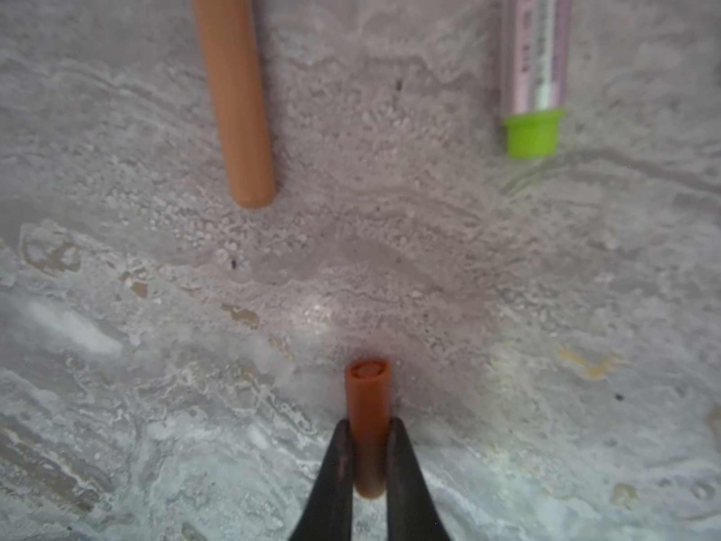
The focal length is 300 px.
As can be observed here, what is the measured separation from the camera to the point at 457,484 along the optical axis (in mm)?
102

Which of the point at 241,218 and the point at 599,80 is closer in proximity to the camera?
the point at 599,80

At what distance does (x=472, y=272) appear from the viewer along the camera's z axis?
0.249 feet

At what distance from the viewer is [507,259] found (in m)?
0.07

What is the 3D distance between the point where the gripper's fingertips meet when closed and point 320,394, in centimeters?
1.9

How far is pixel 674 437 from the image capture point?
82 millimetres

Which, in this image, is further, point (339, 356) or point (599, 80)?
point (339, 356)

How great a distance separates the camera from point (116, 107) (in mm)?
77

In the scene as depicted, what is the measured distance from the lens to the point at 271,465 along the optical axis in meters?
0.11

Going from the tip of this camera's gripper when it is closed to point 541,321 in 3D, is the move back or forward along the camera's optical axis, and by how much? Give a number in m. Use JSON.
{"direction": "back", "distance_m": 0.018}

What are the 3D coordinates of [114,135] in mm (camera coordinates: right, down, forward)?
(-63, -33, 79)

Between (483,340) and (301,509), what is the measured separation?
0.10 m

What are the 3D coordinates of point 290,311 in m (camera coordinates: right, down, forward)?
(-0.020, 0.011, 0.089)

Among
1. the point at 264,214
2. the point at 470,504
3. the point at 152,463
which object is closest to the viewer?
the point at 264,214

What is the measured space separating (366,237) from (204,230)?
45 millimetres

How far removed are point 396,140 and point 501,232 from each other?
0.106 ft

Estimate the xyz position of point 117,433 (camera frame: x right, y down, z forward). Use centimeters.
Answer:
(-9.3, 5.8, 12.1)

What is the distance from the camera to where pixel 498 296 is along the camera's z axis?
77 millimetres

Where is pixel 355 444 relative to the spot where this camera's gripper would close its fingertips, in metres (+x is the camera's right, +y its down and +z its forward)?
(-0.003, -0.002, -0.008)

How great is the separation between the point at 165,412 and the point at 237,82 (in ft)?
0.35

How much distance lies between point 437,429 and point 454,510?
0.03 meters

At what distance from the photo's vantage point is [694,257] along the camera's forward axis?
66mm

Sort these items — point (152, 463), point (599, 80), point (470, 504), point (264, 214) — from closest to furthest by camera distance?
point (599, 80)
point (264, 214)
point (470, 504)
point (152, 463)

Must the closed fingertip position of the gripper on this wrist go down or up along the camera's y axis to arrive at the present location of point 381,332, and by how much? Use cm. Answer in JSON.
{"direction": "up", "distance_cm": 3.2}

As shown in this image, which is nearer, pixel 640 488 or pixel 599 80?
pixel 599 80

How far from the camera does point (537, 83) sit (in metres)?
0.05

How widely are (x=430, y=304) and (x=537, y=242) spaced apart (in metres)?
0.03
